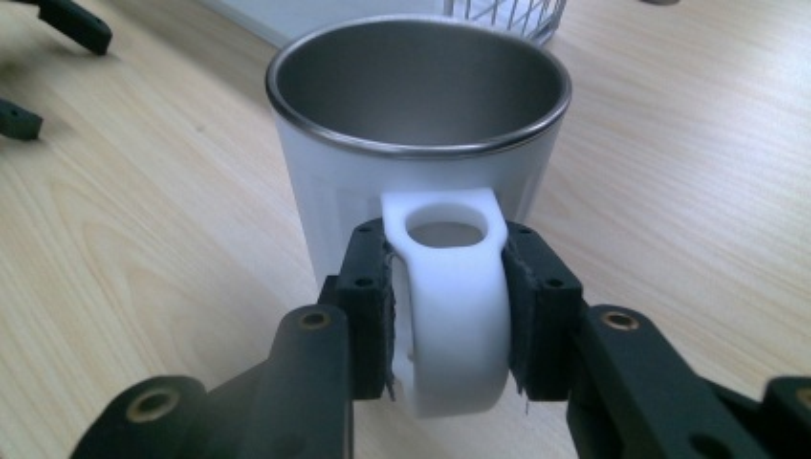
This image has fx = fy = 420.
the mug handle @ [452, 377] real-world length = 0.052 m
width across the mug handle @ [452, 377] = 0.020 m
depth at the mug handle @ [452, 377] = 0.085 m
